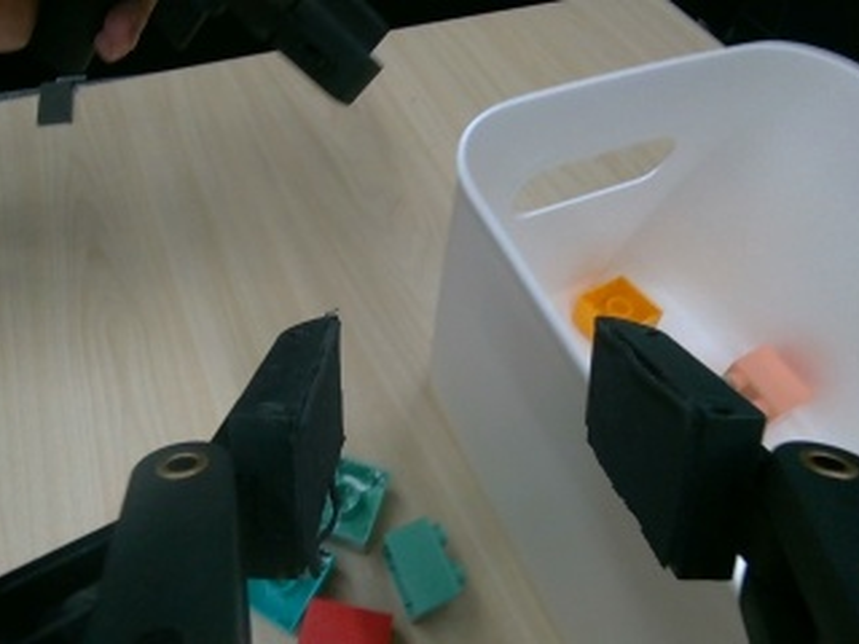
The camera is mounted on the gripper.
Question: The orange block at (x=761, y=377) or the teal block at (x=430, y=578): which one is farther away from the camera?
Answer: the orange block

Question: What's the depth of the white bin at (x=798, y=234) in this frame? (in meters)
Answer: 0.263 m

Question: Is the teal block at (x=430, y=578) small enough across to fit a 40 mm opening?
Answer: yes

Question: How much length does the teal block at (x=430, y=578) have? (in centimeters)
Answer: 3.2 cm

